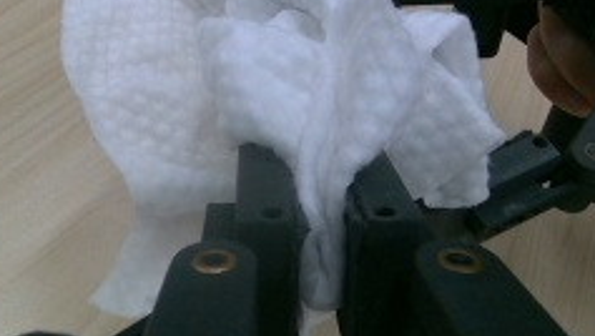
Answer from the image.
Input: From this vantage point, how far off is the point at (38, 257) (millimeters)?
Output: 184 mm or so.
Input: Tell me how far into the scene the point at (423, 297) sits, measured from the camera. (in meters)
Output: The camera is 0.067 m from the point at (423, 297).
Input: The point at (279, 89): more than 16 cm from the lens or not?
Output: No.
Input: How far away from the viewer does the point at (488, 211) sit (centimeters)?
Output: Maybe 12.2 cm.
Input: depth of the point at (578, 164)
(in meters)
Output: Looks like 0.123 m.
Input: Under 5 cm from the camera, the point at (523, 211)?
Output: No.
